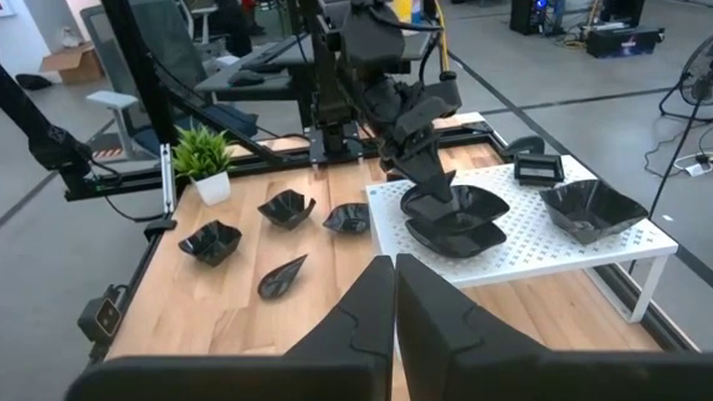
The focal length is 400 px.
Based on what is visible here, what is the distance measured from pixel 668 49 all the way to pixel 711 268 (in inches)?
129.10

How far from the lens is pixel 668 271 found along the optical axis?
1.632 metres

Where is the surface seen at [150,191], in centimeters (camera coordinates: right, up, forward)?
(-48.4, 2.0, 94.6)

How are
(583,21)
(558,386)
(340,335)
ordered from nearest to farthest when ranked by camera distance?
(558,386) → (340,335) → (583,21)

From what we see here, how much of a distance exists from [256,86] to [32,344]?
56.37 inches

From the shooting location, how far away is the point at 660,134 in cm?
256.5

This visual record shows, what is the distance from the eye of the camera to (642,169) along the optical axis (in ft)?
7.437

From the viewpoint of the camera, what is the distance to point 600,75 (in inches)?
138.47

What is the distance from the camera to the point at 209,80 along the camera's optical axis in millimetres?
1399

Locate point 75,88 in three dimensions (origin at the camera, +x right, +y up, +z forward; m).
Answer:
(-3.298, 1.310, 4.688)

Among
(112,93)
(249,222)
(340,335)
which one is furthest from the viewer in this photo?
(112,93)

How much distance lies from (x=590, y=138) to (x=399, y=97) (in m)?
2.633

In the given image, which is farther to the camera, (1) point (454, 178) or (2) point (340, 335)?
(1) point (454, 178)

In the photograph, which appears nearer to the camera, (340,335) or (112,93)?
(340,335)

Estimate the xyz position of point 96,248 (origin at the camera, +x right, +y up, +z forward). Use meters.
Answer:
(-1.390, -0.259, 2.135)

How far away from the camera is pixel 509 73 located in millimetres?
3782

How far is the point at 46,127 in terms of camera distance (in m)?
0.835

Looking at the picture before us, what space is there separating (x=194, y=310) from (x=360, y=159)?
1.620 ft

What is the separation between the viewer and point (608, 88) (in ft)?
10.721

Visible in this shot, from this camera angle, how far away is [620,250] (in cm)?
44.4

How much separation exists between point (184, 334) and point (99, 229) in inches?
82.80

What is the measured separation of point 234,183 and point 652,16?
5.859 m

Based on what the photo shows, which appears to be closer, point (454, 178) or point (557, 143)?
point (454, 178)
